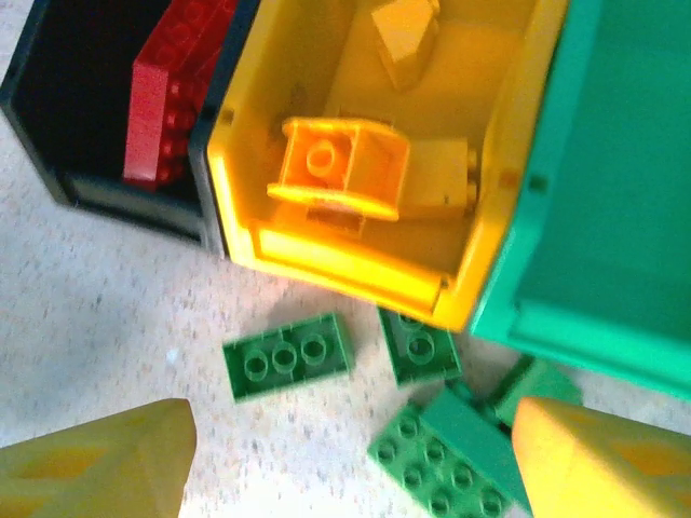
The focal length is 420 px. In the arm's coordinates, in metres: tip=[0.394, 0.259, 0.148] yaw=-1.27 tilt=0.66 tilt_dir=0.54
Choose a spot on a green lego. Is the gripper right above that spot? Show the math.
Green lego: at (310, 350)
Spot straight below the gripper: (394, 376)
Gap right in the image: about -0.044 m
Gap up in the image: about 0.011 m
Image right, in the arm's axes = (cos(yaw), sin(yaw)) = (cos(-1.27), sin(-1.27)) = (0.296, -0.955)
Image up, in the arm's axes = (-sin(yaw), cos(yaw)) = (0.955, 0.296)
Move = gap right * image right + gap up * image up = -0.044 * (0.296, -0.955) + 0.011 * (0.955, 0.296) = (-0.003, 0.045) m
New position = tip + move = (0.394, 0.259) + (-0.003, 0.045) = (0.391, 0.304) m
Distance to move = sqrt((-0.003)^2 + 0.045^2) = 0.045 m
Lined up (within 0.02 m)? 0.045 >= 0.02, so no
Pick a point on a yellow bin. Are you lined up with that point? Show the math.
Yellow bin: at (313, 62)
Spot straight below the gripper: (394, 376)
Gap right in the image: about -0.037 m
Gap up in the image: about 0.159 m
Image right, in the arm's axes = (cos(yaw), sin(yaw)) = (cos(-1.27), sin(-1.27)) = (0.296, -0.955)
Image up, in the arm's axes = (-sin(yaw), cos(yaw)) = (0.955, 0.296)
Move = gap right * image right + gap up * image up = -0.037 * (0.296, -0.955) + 0.159 * (0.955, 0.296) = (0.141, 0.082) m
New position = tip + move = (0.394, 0.259) + (0.141, 0.082) = (0.535, 0.341) m
Distance to move = sqrt(0.141^2 + 0.082^2) = 0.163 m
Lined up (within 0.02 m)? 0.163 >= 0.02, so no
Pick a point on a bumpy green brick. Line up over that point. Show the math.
Bumpy green brick: at (435, 475)
Spot straight below the gripper: (394, 376)
Gap right in the image: about 0.017 m
Gap up in the image: about -0.045 m
Image right, in the arm's axes = (cos(yaw), sin(yaw)) = (cos(-1.27), sin(-1.27)) = (0.296, -0.955)
Image up, in the arm's axes = (-sin(yaw), cos(yaw)) = (0.955, 0.296)
Move = gap right * image right + gap up * image up = 0.017 * (0.296, -0.955) + (-0.045) * (0.955, 0.296) = (-0.038, -0.030) m
New position = tip + move = (0.394, 0.259) + (-0.038, -0.030) = (0.356, 0.229) m
Distance to move = sqrt((-0.038)^2 + (-0.030)^2) = 0.048 m
Lined up before the move (within 0.02 m)? 0.048 >= 0.02, so no
